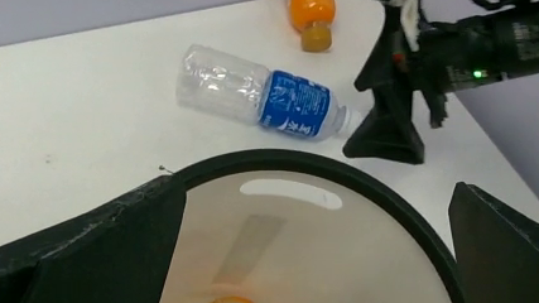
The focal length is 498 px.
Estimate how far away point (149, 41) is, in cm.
58.0
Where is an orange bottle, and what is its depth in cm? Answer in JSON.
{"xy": [310, 0], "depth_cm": 64.3}
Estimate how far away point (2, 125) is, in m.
0.462
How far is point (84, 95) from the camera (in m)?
0.510
